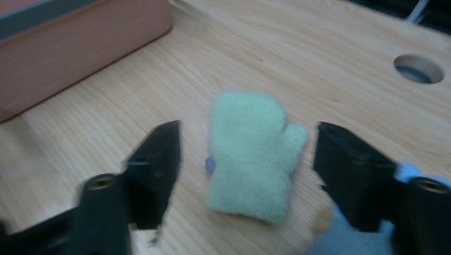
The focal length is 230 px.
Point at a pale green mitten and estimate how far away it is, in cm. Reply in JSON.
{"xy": [255, 146], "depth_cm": 18.6}
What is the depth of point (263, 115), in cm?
19.9
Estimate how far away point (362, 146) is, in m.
0.077
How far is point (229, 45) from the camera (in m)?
0.294
